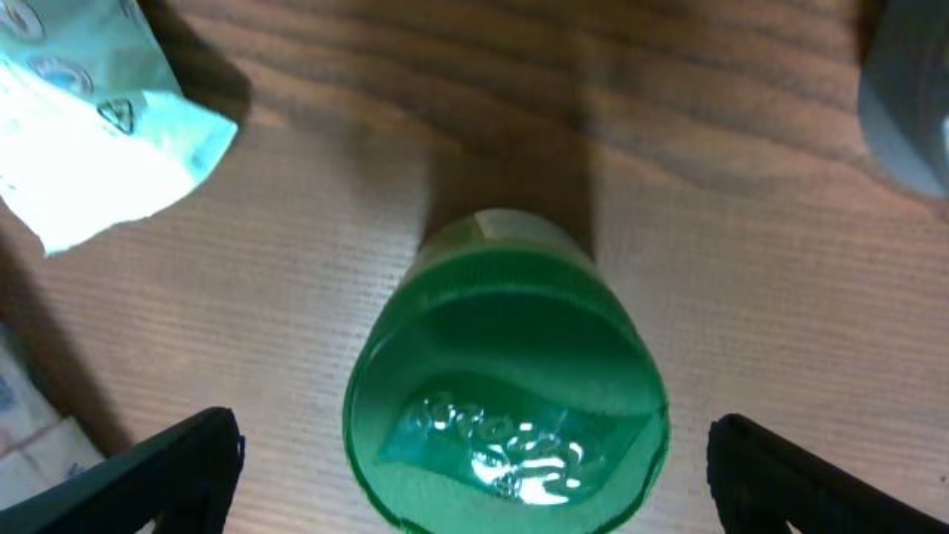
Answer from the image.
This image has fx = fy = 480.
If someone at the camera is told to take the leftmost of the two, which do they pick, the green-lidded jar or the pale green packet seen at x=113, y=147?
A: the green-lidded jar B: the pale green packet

B

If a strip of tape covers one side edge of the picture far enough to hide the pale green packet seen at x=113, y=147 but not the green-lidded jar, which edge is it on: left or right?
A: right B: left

B

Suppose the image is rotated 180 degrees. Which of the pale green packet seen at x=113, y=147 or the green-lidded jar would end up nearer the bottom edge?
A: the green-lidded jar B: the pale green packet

B

